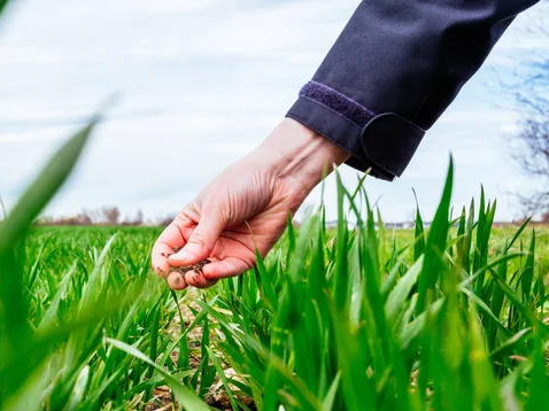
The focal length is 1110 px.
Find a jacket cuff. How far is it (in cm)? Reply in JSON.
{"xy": [358, 130], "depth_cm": 108.3}
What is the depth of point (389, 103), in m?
1.079
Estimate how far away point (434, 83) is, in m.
1.069
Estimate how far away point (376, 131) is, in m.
1.089
